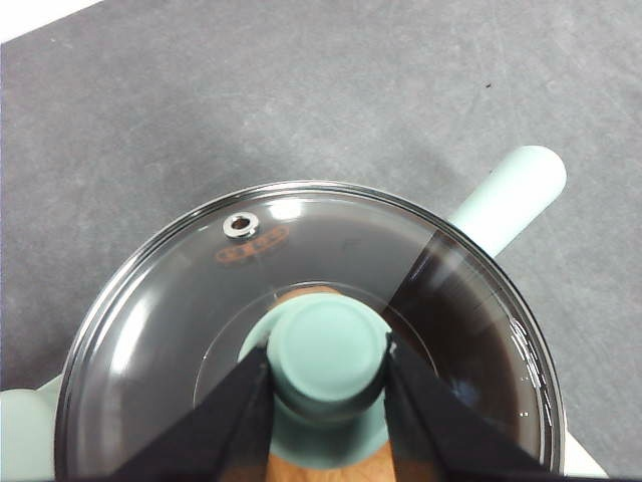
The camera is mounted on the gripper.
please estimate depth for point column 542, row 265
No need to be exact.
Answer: I'd say 33 cm.
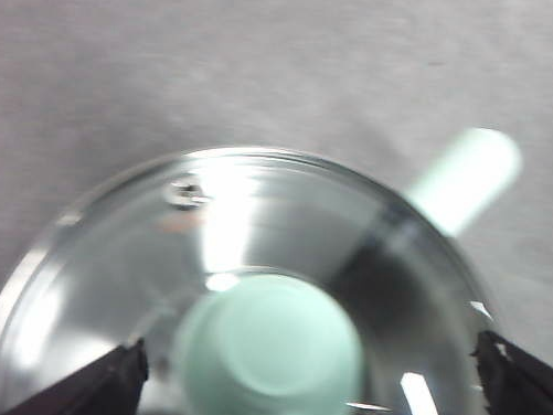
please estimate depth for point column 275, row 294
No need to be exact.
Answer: I'd say 12 cm.
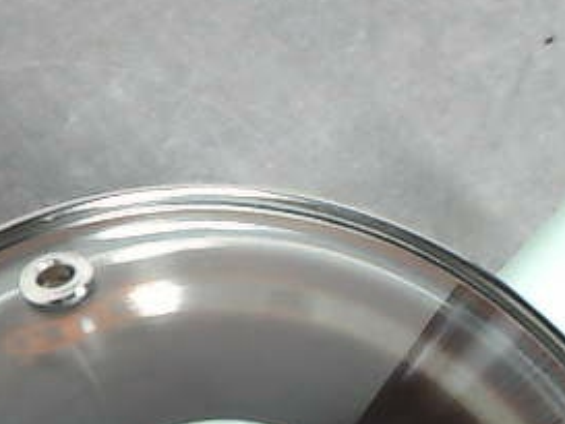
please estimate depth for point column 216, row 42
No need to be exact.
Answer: I'd say 42 cm.
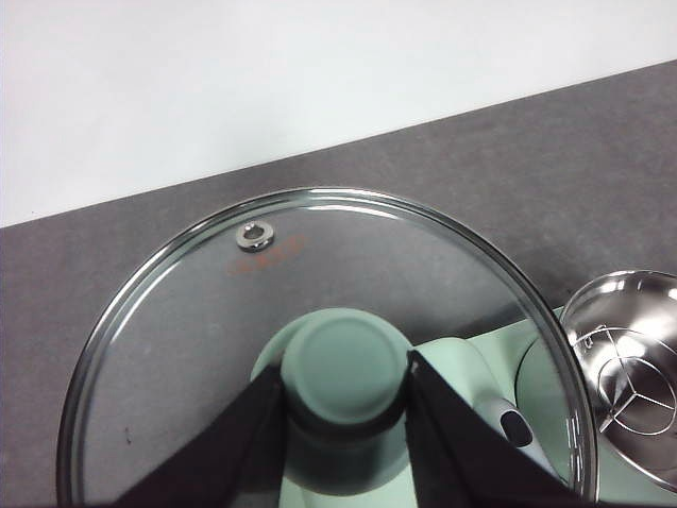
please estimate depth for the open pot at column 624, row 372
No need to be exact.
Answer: I'd say 38 cm.
